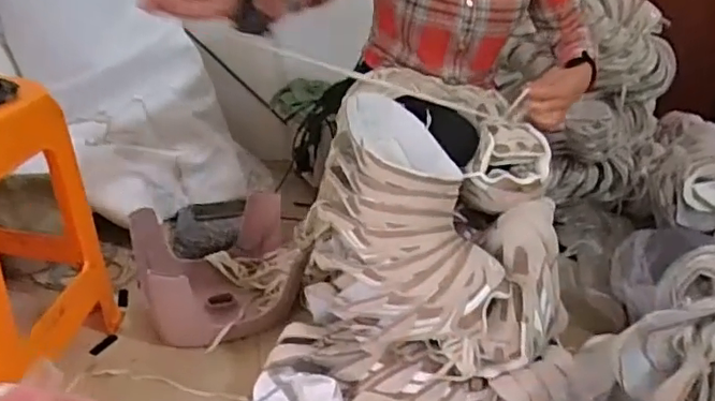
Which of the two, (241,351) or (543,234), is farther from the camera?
(241,351)

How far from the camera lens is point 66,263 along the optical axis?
1.218 metres

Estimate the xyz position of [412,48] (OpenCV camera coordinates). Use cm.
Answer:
(10.3, -28.3, 112.8)

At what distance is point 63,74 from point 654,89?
1388 millimetres

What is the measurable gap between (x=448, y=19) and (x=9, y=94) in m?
0.707

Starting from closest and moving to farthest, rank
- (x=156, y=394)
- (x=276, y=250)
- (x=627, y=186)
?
(x=156, y=394) → (x=276, y=250) → (x=627, y=186)

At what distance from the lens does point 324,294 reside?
3.345 feet

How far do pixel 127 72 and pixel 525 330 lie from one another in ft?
3.504

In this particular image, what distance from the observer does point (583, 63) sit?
3.435 ft

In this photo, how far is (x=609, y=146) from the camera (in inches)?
57.32

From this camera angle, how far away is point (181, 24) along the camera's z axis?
1.443m

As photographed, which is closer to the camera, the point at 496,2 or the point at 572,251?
the point at 496,2

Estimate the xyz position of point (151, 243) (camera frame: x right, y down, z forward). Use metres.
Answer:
(-0.385, 0.081, 1.132)

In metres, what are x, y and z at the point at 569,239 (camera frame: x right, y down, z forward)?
(0.545, 0.101, 1.552)

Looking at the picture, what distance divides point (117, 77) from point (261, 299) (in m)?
0.650

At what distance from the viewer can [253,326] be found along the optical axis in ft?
3.638

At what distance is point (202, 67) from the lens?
1.484 meters

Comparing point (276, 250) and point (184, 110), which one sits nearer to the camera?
point (276, 250)

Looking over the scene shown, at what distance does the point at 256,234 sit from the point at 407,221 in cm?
48.6

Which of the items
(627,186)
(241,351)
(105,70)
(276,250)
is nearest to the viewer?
(241,351)

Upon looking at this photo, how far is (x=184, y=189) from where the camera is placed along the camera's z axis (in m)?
1.458

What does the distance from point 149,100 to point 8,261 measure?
1.584ft

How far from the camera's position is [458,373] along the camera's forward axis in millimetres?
890
